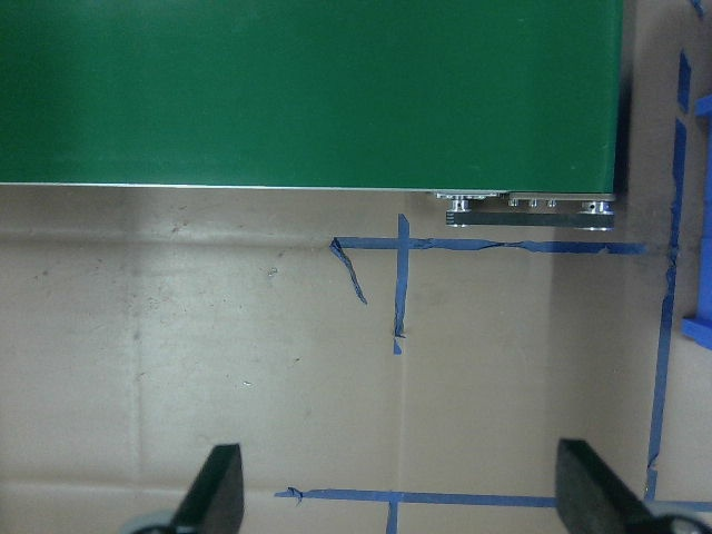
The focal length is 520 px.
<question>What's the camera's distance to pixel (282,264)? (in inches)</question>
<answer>Roughly 18.6 in.</answer>
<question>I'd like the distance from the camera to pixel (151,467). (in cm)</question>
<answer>Roughly 49.8 cm.</answer>
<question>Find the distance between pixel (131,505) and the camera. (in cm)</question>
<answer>Roughly 50.3 cm.</answer>
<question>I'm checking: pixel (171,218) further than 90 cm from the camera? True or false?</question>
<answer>False.</answer>
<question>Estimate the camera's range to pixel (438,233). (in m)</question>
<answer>Roughly 0.466 m.</answer>
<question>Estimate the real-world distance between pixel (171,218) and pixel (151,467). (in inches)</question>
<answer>Roughly 9.5 in.</answer>
